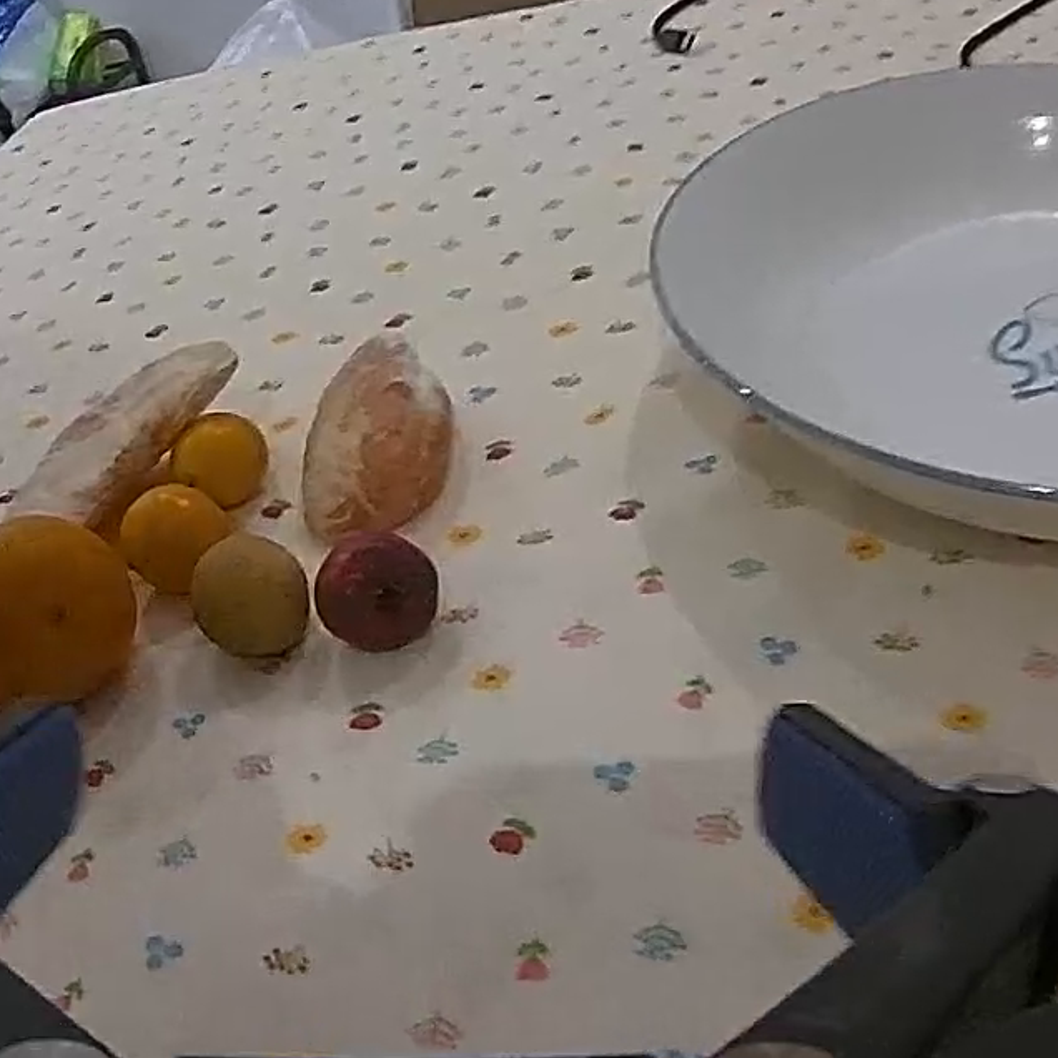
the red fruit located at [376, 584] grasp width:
2.5 centimetres.
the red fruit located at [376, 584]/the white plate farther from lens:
The white plate.
